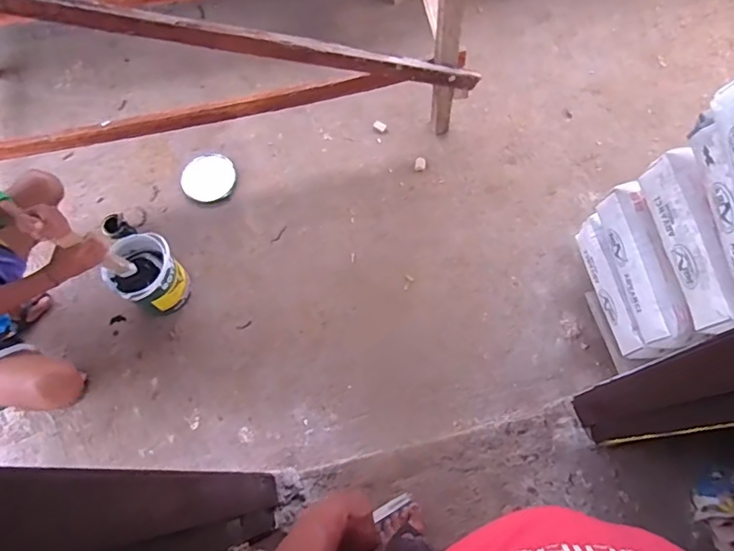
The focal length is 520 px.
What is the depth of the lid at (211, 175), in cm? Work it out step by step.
Edges: (180, 178), (237, 178)
True span ≈ 19.0 cm
Span in the image = 237 - 180 = 57 px
Distance = focal length · true span / span in the image = 520 · 19.0 / 57 = 173.3 cm
